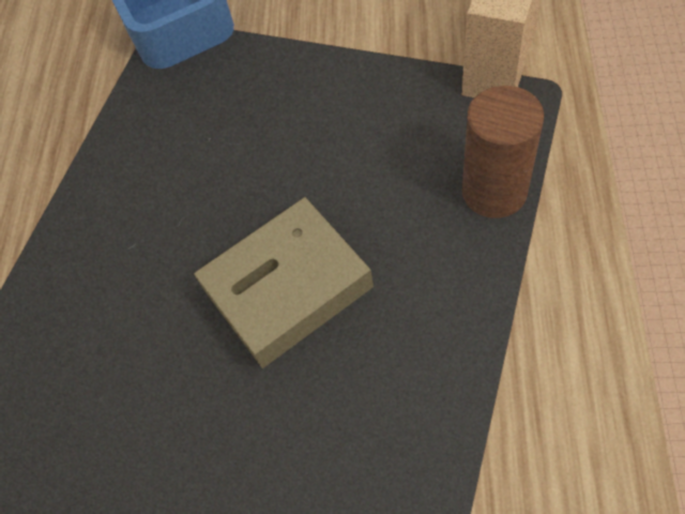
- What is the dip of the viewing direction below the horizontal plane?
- 61 deg.
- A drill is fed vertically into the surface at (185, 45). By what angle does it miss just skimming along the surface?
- 0 deg.
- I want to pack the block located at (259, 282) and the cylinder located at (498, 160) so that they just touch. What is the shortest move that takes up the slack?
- 89 millimeters.
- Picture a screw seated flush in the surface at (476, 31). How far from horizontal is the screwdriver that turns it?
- 0 deg.
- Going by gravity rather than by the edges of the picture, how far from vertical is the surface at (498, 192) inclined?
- 0 deg.
